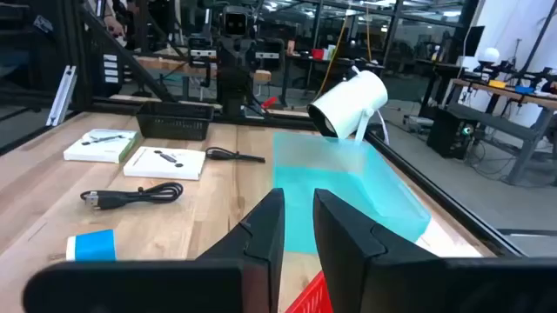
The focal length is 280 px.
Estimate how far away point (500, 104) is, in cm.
297.9
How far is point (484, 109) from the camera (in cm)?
312.9
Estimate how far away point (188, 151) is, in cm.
51.8
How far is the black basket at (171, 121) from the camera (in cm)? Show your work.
Actual span ≈ 14.0 cm
Edge pixels: (136, 118), (208, 123)
Apparent span = √((208 - 136)² + (123 - 118)²) = 72 px
Distance = focal length · actual span / apparent span = 280 · 14.0 / 72 = 54.4 cm
